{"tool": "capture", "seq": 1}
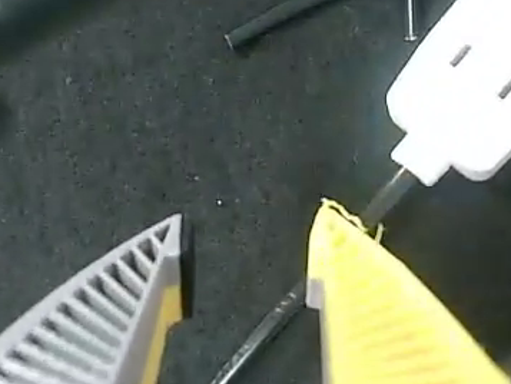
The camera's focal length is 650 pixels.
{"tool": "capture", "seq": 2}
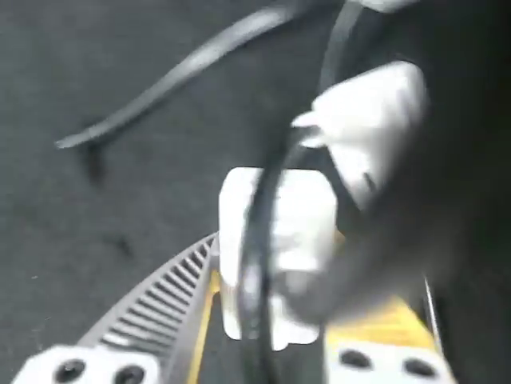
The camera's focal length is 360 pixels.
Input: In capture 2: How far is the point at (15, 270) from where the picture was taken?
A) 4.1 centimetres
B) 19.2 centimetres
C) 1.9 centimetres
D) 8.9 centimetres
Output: B
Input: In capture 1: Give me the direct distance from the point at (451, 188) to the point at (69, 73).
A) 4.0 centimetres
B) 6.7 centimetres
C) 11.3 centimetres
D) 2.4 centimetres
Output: C
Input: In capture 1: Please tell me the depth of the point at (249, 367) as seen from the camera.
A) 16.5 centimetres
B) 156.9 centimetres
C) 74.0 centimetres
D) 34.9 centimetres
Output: A
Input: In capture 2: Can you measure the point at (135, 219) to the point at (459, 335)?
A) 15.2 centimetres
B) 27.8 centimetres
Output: A
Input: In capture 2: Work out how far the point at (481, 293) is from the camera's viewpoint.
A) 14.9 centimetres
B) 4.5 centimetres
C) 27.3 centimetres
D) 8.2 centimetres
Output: A
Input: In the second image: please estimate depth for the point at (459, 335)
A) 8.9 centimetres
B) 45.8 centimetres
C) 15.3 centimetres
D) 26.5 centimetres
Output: C
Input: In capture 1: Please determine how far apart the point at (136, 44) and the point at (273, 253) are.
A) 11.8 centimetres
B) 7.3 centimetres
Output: B
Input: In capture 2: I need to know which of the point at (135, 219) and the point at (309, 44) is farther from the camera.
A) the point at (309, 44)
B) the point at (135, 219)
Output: B
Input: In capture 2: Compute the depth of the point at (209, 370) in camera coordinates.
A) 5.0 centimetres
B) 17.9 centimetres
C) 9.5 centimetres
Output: B
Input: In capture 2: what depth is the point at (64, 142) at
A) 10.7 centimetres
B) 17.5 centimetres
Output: B
